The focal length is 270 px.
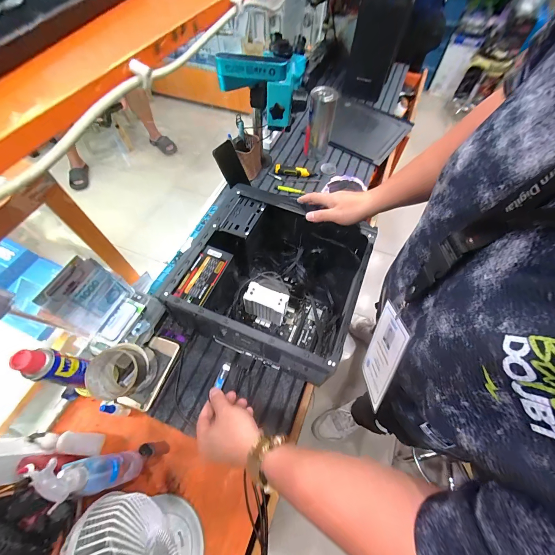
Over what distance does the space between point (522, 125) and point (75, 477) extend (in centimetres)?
62.4

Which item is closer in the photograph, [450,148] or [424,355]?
[424,355]

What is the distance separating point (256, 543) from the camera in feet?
1.498

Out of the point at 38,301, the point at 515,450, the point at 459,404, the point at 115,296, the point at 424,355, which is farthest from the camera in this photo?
the point at 115,296

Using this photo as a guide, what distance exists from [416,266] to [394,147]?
2.809ft

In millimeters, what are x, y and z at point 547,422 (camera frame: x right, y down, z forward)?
(167, 89, 165)

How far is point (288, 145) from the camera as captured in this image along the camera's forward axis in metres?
1.004

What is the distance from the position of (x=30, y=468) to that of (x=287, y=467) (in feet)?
1.351

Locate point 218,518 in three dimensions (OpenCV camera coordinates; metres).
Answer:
(-0.104, 0.427, 0.473)

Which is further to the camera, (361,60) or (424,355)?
(361,60)

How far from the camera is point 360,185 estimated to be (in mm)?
877

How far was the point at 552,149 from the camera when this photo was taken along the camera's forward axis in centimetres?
20.3

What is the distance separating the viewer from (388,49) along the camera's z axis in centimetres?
112.1

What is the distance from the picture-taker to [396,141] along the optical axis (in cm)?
103.0

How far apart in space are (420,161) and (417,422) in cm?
48.1

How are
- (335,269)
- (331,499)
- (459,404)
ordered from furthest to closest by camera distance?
1. (335,269)
2. (331,499)
3. (459,404)

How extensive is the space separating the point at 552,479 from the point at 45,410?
29.88 inches

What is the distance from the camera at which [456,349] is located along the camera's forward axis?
0.724ft

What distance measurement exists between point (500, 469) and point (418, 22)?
5.959 ft

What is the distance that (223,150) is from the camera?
2.567 feet

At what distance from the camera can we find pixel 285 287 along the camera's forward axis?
55.2 cm

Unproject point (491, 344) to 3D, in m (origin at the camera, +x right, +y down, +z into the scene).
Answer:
(0.154, 0.049, 0.192)

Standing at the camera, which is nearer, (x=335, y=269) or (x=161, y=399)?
(x=161, y=399)
